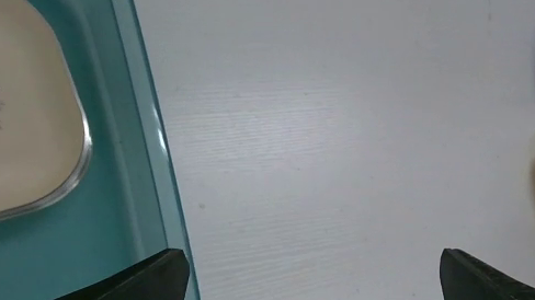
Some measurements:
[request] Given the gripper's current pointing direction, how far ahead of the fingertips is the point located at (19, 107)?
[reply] About 14.3 centimetres along the axis.
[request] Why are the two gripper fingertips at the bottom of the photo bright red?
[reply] The gripper fingertips are black, not bright red.
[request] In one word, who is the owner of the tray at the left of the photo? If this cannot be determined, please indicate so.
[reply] Unknown
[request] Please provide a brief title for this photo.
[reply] Gripper Above a Pale Tabletop
